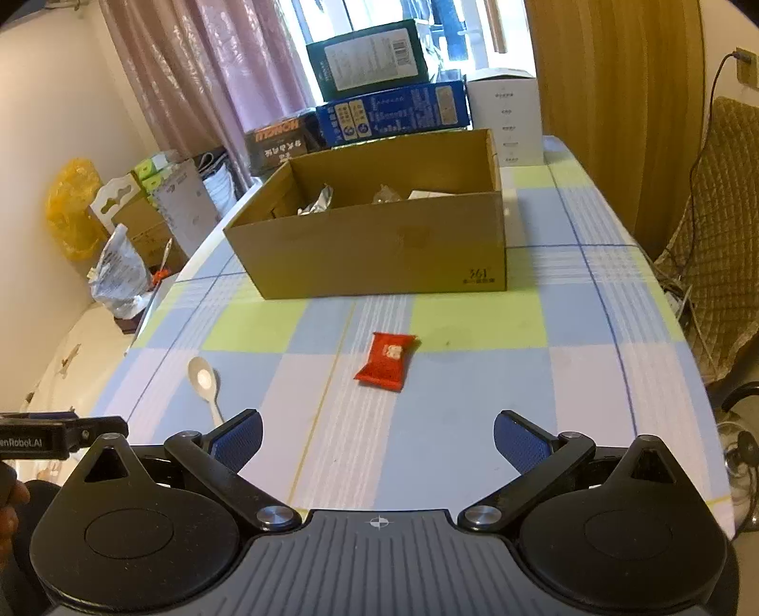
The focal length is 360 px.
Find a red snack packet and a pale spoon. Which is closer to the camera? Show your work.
Red snack packet: at (388, 361), depth ≈ 34.3 cm
Pale spoon: at (206, 383), depth ≈ 39.7 cm
Depths: 34.3 < 39.7
Answer: red snack packet
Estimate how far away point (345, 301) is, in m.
0.453
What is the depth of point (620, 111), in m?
0.579
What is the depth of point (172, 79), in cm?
131.8
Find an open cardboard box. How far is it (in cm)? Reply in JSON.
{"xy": [379, 246], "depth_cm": 38.2}
